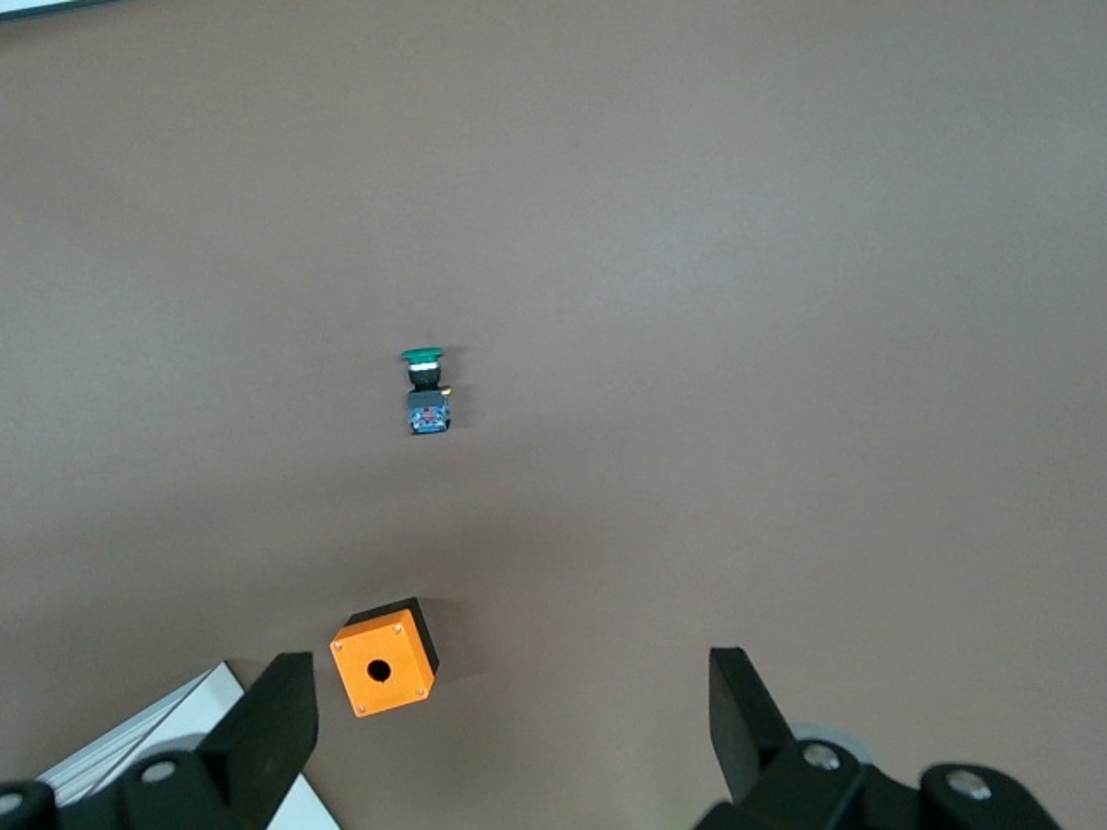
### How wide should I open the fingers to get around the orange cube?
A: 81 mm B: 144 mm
A: 81 mm

